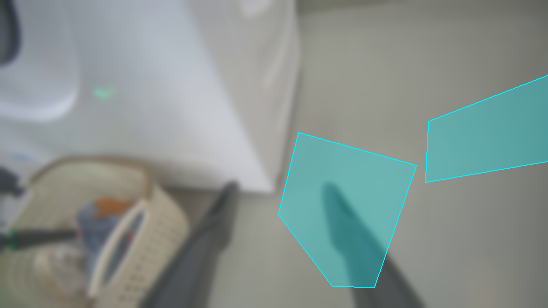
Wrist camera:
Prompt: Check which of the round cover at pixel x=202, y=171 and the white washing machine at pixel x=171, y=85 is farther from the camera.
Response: round cover

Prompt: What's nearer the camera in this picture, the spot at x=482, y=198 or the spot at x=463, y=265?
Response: spot at x=463, y=265

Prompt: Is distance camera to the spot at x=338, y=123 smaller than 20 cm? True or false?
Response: false

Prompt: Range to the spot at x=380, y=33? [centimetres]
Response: 59.7

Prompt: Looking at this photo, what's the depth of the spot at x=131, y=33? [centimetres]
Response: 15.3

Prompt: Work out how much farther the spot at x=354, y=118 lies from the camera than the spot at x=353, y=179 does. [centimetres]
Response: 8.0

